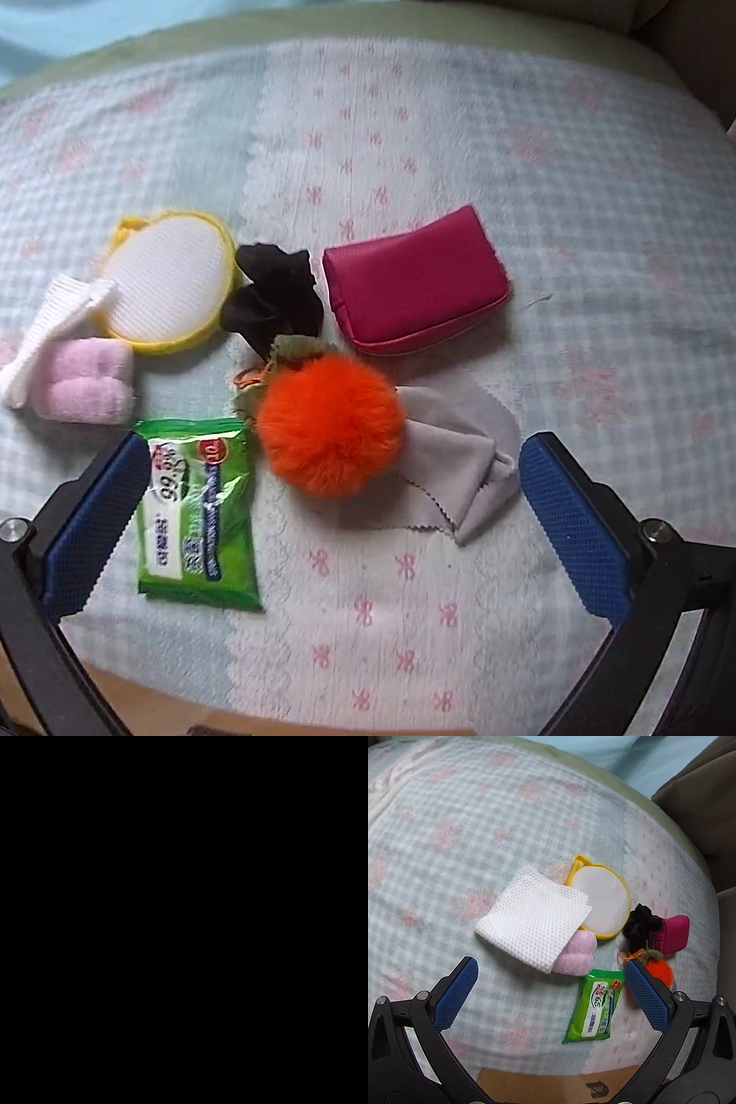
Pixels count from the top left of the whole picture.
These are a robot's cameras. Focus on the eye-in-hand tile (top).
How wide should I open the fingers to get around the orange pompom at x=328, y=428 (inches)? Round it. 3 in.
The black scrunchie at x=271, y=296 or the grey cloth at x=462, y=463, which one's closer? The grey cloth.
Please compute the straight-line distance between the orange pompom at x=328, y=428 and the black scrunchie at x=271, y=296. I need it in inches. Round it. 4 in.
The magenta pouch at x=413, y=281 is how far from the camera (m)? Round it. 0.23 m.
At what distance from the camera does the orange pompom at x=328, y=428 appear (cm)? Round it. 19 cm.
